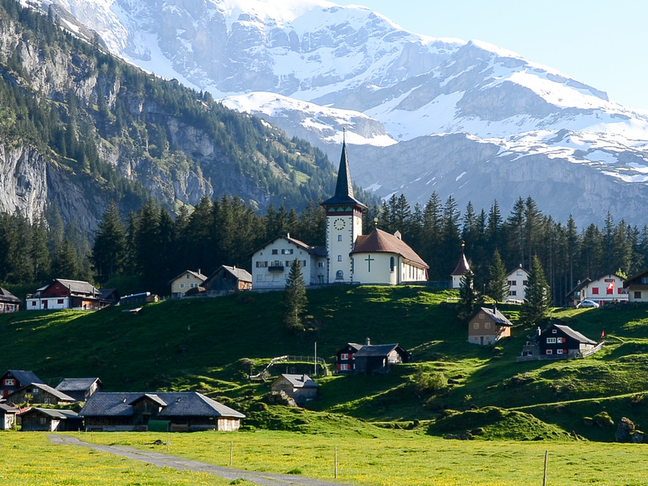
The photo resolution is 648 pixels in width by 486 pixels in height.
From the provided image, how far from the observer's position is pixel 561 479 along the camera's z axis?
51938mm

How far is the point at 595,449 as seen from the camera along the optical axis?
77522 millimetres

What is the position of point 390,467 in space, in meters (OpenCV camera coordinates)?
(4.64, 15.69, 62.00)

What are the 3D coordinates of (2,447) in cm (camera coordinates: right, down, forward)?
(-2732, 1756, 7837)

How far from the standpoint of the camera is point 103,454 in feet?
236

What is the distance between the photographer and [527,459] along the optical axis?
67622 millimetres

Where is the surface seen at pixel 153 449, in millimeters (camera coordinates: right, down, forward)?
(-14653, 17979, 78407)

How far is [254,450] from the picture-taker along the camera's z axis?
7588cm

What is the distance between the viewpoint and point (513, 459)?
6728 cm

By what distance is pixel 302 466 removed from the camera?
199ft

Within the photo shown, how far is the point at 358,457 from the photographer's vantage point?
70077 mm

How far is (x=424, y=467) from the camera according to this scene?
6185 centimetres
